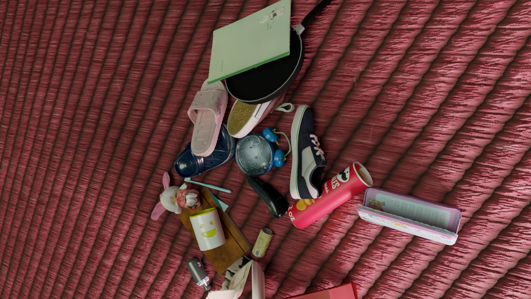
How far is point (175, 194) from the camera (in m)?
1.138
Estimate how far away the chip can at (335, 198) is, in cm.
94.6
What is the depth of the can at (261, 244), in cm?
108.0
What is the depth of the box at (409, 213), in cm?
86.3
